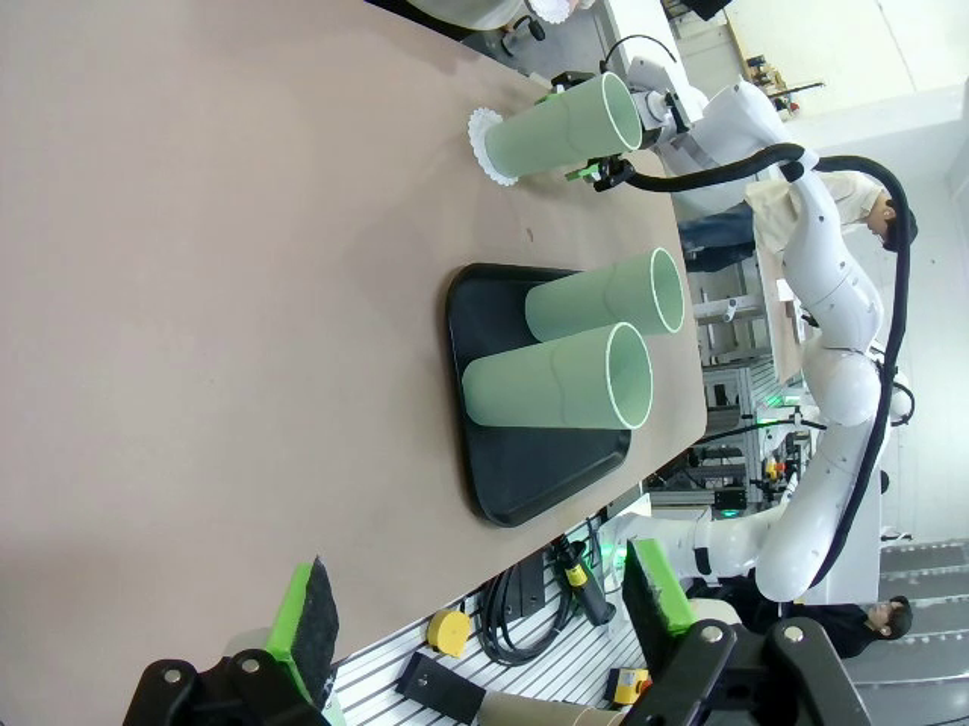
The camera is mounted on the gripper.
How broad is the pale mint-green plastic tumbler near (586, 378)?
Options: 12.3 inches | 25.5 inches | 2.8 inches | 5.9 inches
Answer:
2.8 inches
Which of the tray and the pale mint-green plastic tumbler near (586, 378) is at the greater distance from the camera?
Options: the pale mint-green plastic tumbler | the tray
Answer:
the tray
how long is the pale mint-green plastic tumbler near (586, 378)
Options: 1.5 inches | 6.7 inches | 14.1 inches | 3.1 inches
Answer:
6.7 inches
